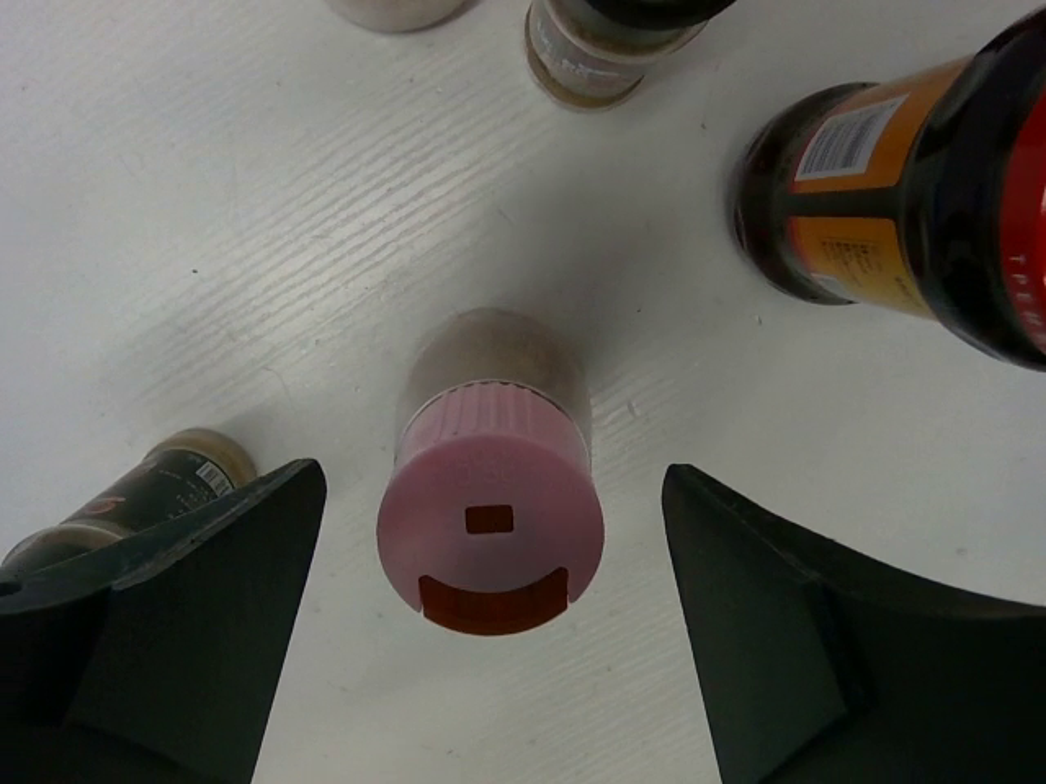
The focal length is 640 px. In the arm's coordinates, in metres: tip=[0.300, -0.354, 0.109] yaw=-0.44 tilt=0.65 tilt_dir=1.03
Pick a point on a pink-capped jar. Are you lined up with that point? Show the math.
Pink-capped jar: pixel (491, 515)
Where the gripper would land if lowered vertically: (492, 475)
Error right in the picture ~ -0.001 m
Error up in the picture ~ 0.000 m
Picture right, in the arm's axes = (cos(yaw), sin(yaw)) = (cos(-0.44), sin(-0.44)) = (0.905, -0.426)
Picture up, in the arm's axes = (-sin(yaw), cos(yaw)) = (0.426, 0.905)
Move = error right * picture right + error up * picture up = -0.001 * (0.905, -0.426) + 0.000 * (0.426, 0.905) = (-0.001, 0.000) m
New position = tip + move = (0.300, -0.354) + (-0.001, 0.000) = (0.299, -0.354) m
Distance to move = sqrt((-0.001)**2 + 0.000**2) = 0.001 m
Lined up (within 0.02 m)? 0.001 < 0.02, so yes
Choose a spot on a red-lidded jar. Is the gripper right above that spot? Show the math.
Red-lidded jar: pixel (916, 180)
Where the gripper would land if lowered vertically: (492, 475)
Error right in the picture ~ 0.076 m
Error up in the picture ~ 0.064 m
Picture right, in the arm's axes = (cos(yaw), sin(yaw)) = (cos(-0.44), sin(-0.44)) = (0.905, -0.426)
Picture up, in the arm's axes = (-sin(yaw), cos(yaw)) = (0.426, 0.905)
Move = error right * picture right + error up * picture up = 0.076 * (0.905, -0.426) + 0.064 * (0.426, 0.905) = (0.096, 0.026) m
New position = tip + move = (0.300, -0.354) + (0.096, 0.026) = (0.396, -0.328) m
Distance to move = sqrt(0.096**2 + 0.026**2) = 0.099 m
Lined up (within 0.02 m)? 0.099 >= 0.02, so no
